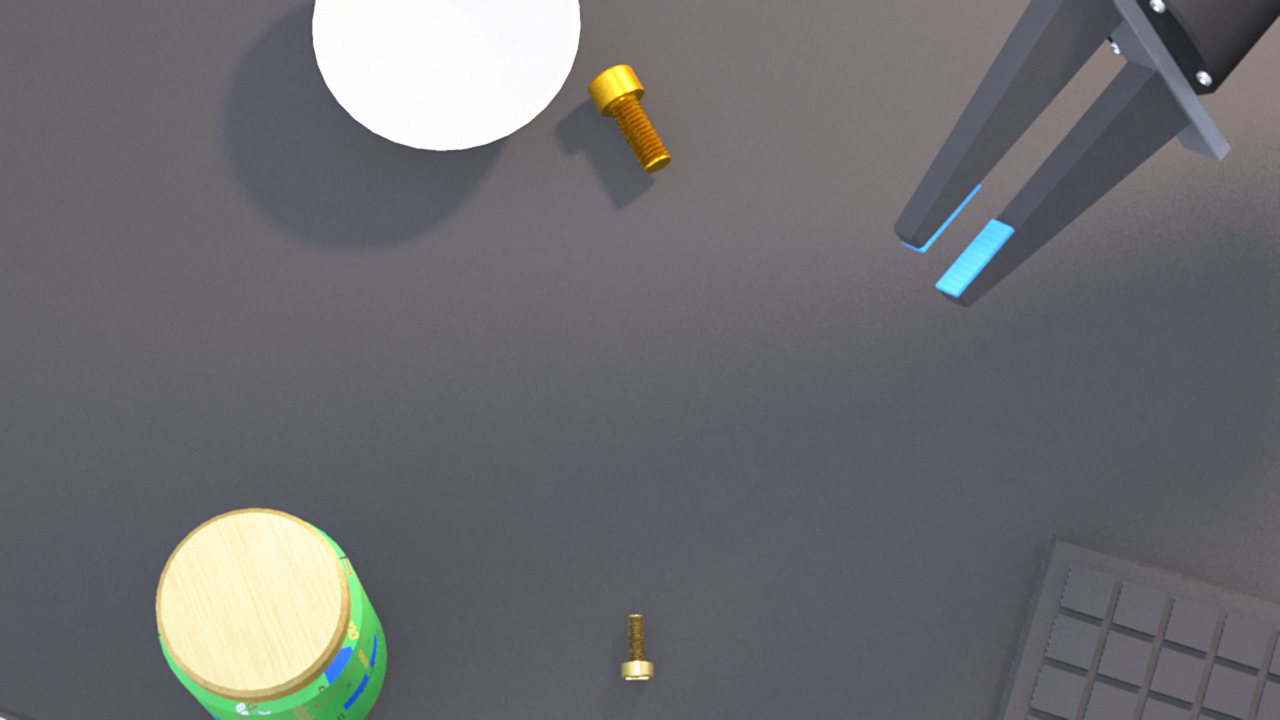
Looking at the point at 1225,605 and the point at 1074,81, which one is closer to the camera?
the point at 1225,605

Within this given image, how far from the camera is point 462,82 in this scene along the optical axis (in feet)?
3.631

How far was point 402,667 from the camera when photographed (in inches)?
41.25

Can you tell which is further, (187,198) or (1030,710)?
(187,198)

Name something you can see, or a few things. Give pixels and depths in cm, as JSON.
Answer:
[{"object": "jar", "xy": [269, 621], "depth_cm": 94.1}]

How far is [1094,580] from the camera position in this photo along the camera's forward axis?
3.399ft

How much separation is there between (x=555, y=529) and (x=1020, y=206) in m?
0.241

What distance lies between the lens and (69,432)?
107.4cm

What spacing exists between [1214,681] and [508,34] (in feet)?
1.170

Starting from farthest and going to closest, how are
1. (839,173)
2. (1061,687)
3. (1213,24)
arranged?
(839,173)
(1061,687)
(1213,24)

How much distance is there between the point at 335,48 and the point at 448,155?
2.29 inches

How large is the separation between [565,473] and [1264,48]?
31.2 cm

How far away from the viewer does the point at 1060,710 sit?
1023 mm

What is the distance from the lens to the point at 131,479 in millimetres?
1069

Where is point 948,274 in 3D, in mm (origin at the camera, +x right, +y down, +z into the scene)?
(96, -26, 904)

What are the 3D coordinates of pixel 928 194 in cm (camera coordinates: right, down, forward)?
(8.7, -5.0, 88.3)

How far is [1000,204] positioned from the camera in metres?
1.094

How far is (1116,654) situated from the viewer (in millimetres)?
1028
